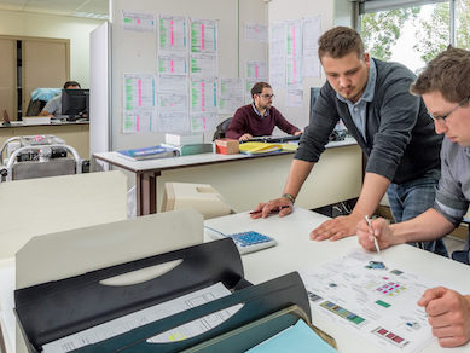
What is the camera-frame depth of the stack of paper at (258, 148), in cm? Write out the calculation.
Opposite edges: (239, 148), (282, 148)
Physical span parallel to the image plane ≈ 31.0 cm
Span in pixels = 282 - 239 = 43 px
Focal length ≈ 450 px
Distance = focal length * physical span / span in pixels = 450 * 31.0 / 43 = 324.4 cm
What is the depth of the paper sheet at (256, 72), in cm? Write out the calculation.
Opposite edges: (245, 72), (267, 72)
Physical span parallel to the image plane ≈ 24.4 cm
Span in pixels = 267 - 245 = 22 px
Distance = focal length * physical span / span in pixels = 450 * 24.4 / 22 = 499.1 cm
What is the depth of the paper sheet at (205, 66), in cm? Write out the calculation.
Opposite edges: (189, 65), (218, 65)
Physical span parallel to the image plane ≈ 28.8 cm
Span in pixels = 218 - 189 = 29 px
Distance = focal length * physical span / span in pixels = 450 * 28.8 / 29 = 446.9 cm
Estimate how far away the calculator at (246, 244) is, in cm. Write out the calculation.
Opposite edges: (212, 239), (274, 239)
Physical span parallel to the image plane ≈ 18.5 cm
Span in pixels = 274 - 212 = 62 px
Distance = focal length * physical span / span in pixels = 450 * 18.5 / 62 = 134.3 cm
